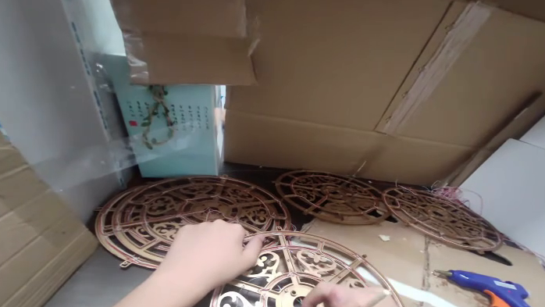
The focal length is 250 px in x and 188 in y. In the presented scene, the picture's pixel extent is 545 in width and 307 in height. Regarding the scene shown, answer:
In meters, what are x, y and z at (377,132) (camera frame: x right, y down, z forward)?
(0.236, -0.058, 0.565)

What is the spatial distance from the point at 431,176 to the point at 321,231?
0.440 m

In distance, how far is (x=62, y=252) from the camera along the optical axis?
0.826 ft

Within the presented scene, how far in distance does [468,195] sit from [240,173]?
1.938 feet

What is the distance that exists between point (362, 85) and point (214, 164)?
34.5 centimetres

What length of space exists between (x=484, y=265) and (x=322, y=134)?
44.8 centimetres

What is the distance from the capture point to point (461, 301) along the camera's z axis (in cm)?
27.2

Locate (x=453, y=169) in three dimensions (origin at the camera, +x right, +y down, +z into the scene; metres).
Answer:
(0.472, 0.053, 0.621)

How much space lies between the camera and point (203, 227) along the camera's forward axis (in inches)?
10.81

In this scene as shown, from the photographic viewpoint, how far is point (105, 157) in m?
0.322

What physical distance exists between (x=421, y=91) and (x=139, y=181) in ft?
1.948

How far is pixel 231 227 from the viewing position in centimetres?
28.2

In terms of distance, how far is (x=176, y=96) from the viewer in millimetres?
431

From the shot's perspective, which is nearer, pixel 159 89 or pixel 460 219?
pixel 159 89

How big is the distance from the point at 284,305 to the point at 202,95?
0.405 m

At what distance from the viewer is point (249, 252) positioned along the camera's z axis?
0.274 m

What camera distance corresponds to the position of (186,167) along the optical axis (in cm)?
49.2

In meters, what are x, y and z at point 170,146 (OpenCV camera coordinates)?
(-0.175, -0.012, 0.460)

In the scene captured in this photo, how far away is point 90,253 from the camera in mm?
291

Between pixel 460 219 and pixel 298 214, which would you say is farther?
pixel 460 219

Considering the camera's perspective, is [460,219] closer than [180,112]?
No
